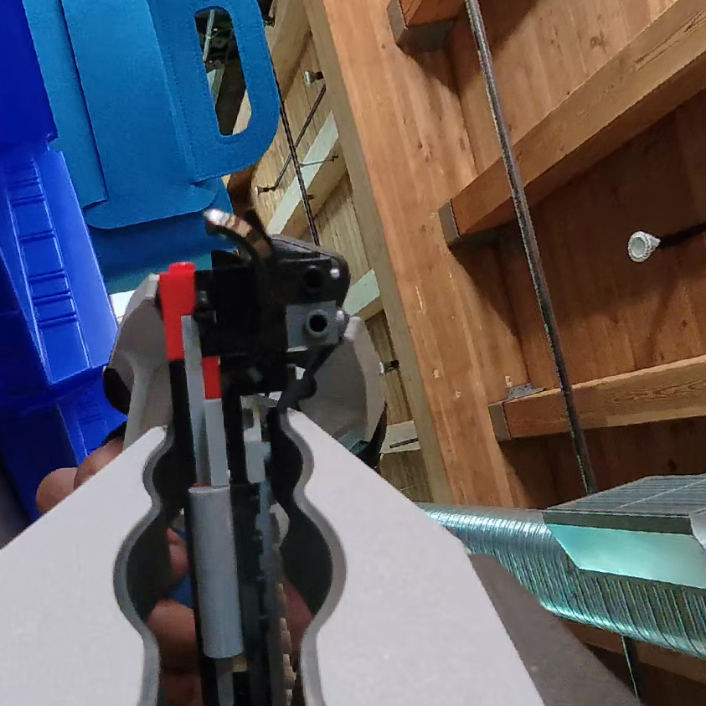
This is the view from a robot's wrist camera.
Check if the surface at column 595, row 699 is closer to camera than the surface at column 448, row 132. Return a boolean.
true

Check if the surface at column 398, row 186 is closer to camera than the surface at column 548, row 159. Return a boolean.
false

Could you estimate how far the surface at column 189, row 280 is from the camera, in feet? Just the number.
0.4

